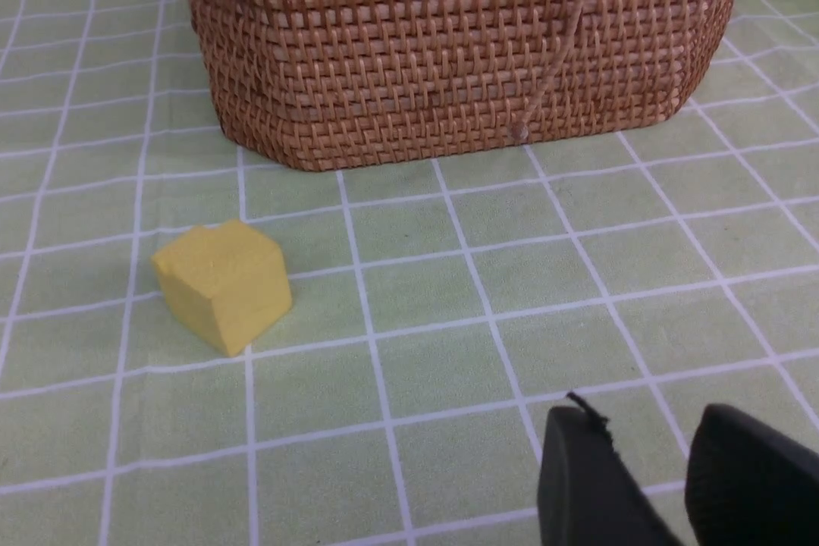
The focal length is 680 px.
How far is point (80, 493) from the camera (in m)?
0.228
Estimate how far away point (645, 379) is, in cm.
24.7
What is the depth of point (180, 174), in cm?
34.2
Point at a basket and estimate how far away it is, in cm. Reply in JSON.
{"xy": [456, 76], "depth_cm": 31.1}
